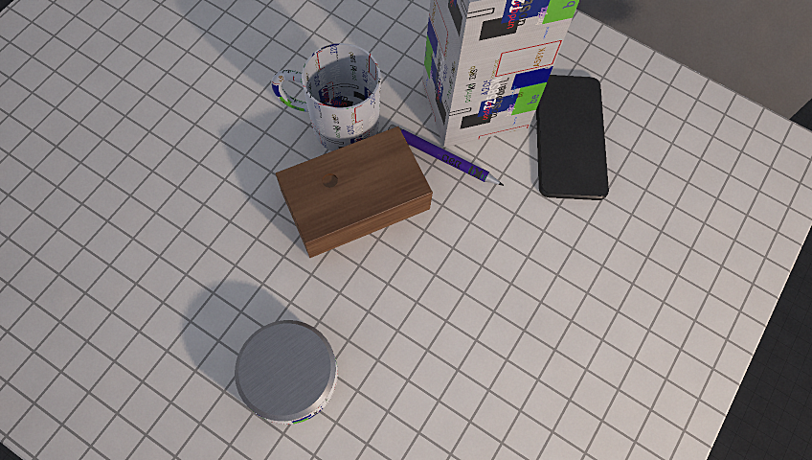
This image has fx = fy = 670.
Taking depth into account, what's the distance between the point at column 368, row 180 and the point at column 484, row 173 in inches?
4.7
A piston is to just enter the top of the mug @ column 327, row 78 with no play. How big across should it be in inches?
2.7
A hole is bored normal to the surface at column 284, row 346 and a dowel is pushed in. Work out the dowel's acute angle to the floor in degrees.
90
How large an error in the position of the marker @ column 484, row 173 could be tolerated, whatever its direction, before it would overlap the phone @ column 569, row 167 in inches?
1.4
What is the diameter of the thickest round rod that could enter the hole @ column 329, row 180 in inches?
0.6
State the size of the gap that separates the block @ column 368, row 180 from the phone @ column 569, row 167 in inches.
4.4
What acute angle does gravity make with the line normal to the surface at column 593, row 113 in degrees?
0
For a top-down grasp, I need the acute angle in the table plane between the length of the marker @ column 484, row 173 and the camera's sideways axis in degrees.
29
